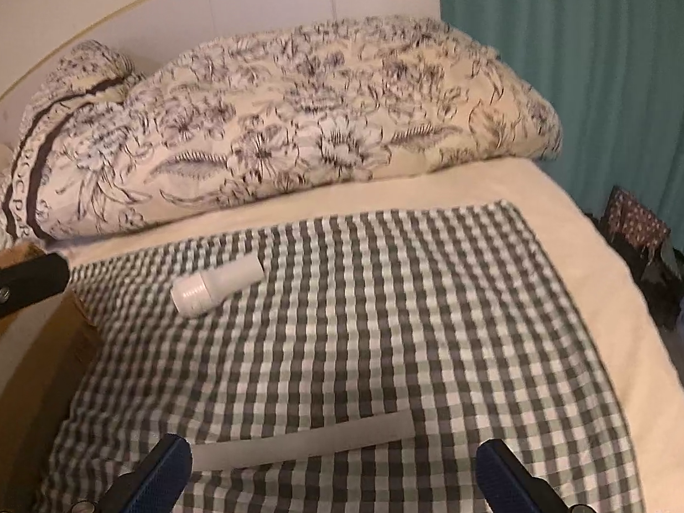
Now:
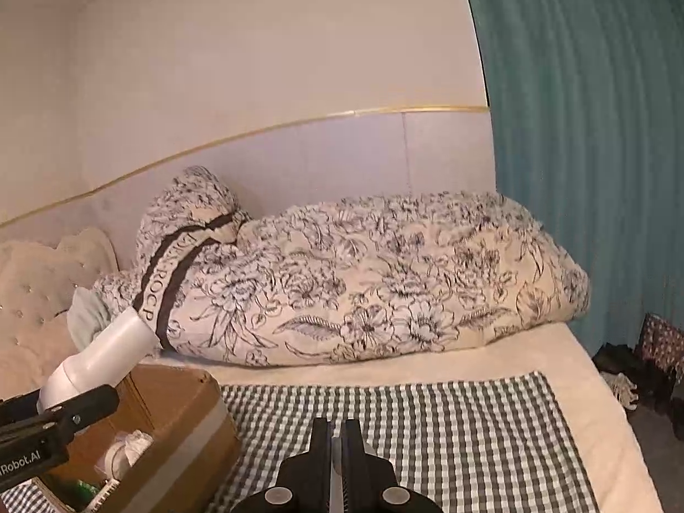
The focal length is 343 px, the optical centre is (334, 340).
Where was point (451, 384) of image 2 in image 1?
[381, 214]
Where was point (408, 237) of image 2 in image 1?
[324, 57]
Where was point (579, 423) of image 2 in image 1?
[573, 275]
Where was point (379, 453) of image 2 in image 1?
[272, 317]
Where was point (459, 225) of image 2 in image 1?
[390, 41]
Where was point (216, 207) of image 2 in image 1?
[101, 73]
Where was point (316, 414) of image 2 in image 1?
[194, 274]
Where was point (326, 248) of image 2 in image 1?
[217, 79]
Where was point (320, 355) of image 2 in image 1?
[204, 198]
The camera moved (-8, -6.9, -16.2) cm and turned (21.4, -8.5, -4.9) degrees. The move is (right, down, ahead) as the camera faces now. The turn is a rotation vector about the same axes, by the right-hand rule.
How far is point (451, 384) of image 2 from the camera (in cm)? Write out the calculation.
Match in image 1: (381, 214)
Lens distortion: too large to triangulate
Depth ≈ 56.4 cm
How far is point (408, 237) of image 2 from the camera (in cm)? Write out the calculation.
Match in image 1: (324, 57)
Lens distortion: too large to triangulate
Depth ≈ 82.1 cm
